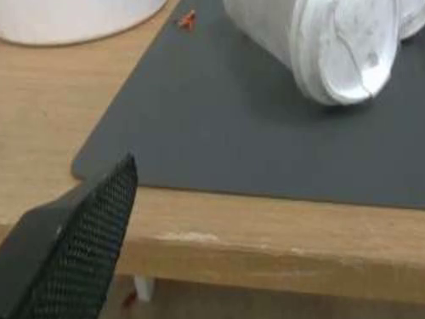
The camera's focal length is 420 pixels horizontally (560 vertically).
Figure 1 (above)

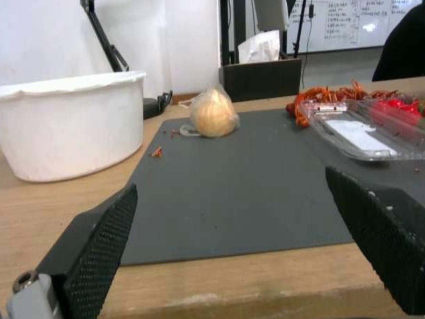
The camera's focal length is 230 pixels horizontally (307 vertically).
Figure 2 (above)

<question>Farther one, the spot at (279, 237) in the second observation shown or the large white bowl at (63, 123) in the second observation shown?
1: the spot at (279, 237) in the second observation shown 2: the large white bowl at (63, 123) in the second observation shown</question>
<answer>2</answer>
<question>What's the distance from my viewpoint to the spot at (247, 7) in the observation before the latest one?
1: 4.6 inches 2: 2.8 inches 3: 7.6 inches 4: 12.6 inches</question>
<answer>4</answer>
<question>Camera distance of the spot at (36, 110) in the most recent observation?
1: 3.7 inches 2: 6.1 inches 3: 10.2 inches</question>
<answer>3</answer>
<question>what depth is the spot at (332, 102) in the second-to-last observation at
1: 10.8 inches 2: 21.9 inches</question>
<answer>1</answer>
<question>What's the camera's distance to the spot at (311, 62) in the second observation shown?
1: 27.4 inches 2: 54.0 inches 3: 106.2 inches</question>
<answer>3</answer>
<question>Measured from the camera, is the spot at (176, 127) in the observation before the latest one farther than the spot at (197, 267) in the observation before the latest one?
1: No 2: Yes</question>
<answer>2</answer>
